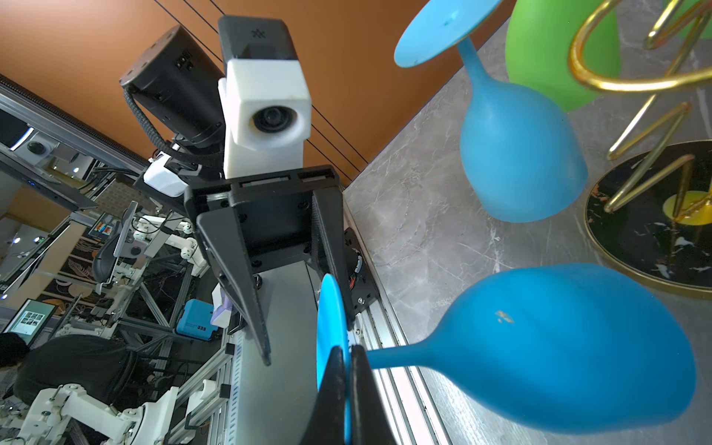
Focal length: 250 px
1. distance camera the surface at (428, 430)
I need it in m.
0.320 metres or so.
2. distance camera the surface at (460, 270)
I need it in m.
0.386 metres or so.
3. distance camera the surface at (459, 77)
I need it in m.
0.612 metres or so.
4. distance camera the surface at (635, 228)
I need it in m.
0.260 metres or so.
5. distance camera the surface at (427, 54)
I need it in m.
0.142 metres or so.
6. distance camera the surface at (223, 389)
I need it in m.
0.644 metres or so.
